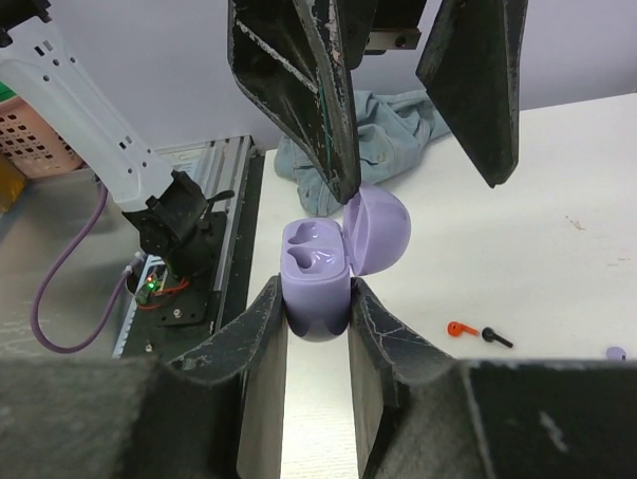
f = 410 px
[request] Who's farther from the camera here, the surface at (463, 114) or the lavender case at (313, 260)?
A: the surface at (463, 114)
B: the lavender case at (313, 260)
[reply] A: the surface at (463, 114)
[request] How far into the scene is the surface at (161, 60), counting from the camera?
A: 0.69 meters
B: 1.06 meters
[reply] A: 0.69 meters
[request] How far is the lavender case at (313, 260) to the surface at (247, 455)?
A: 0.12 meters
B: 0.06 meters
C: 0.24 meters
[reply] B: 0.06 meters
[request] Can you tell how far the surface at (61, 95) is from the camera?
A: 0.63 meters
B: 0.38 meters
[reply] B: 0.38 meters
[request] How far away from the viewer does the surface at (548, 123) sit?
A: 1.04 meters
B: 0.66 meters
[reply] B: 0.66 meters
